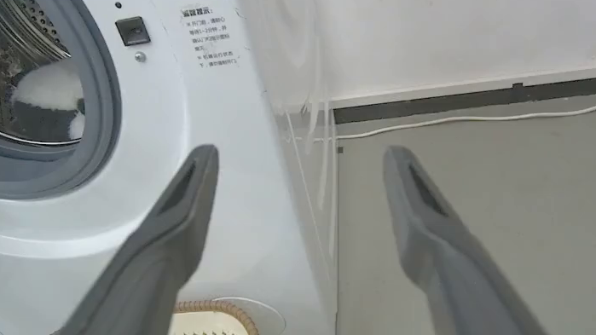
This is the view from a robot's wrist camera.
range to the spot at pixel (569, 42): 802 mm
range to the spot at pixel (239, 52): 304 mm
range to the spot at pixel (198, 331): 527 mm
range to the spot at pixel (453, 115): 905 mm
